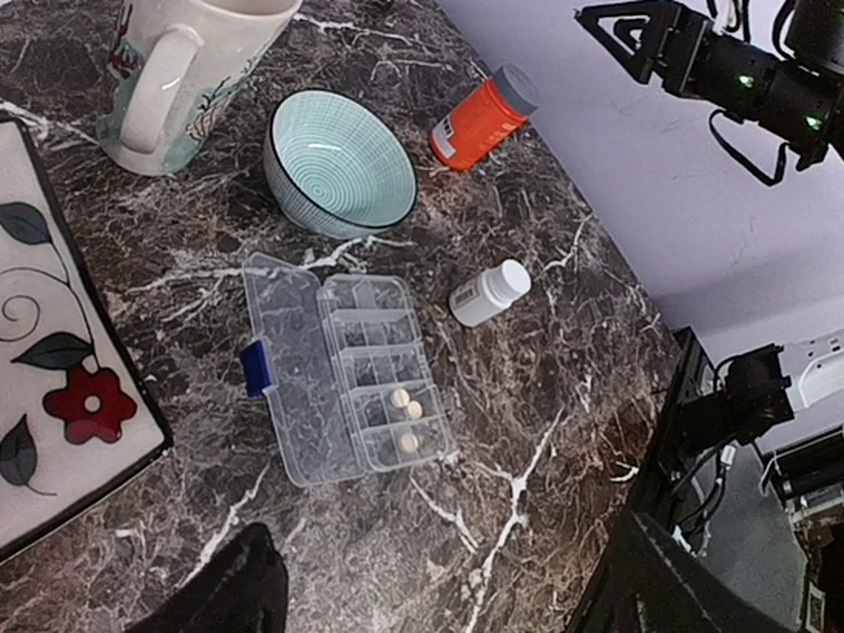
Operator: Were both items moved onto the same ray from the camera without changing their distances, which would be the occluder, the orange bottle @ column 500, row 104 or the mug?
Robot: the mug
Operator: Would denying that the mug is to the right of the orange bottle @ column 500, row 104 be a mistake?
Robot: no
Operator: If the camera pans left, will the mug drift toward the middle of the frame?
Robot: yes
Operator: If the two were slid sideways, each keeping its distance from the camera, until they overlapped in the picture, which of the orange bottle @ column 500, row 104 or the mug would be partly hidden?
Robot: the orange bottle
